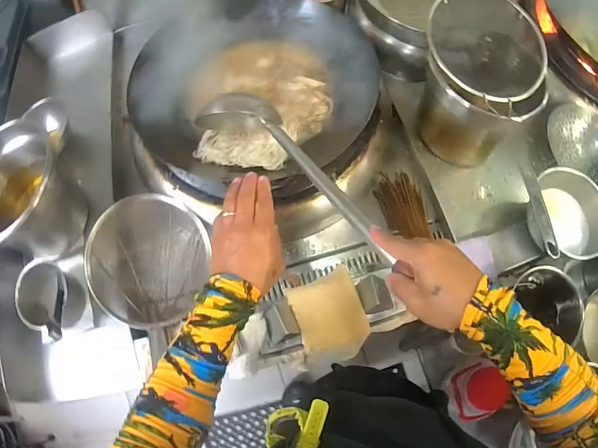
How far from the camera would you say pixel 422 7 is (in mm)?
842

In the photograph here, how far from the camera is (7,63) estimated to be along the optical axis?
0.849 meters

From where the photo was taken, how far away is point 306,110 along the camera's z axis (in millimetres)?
712

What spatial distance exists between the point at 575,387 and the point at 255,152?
55.8cm

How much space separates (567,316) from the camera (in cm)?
60.1

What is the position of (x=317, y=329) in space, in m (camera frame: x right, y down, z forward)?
(0.030, 0.177, 0.661)

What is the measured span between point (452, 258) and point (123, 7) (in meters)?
0.992

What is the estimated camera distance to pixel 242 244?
462mm

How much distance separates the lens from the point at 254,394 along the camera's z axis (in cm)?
140.6

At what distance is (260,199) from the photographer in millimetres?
495

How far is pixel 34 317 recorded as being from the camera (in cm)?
64.0

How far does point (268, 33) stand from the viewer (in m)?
0.759

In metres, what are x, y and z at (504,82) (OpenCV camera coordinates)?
(0.365, -0.251, 0.622)

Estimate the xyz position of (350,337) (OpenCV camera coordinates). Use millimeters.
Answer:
(84, 189, 652)

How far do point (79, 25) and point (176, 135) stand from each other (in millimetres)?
648

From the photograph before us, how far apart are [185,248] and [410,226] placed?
1.394ft
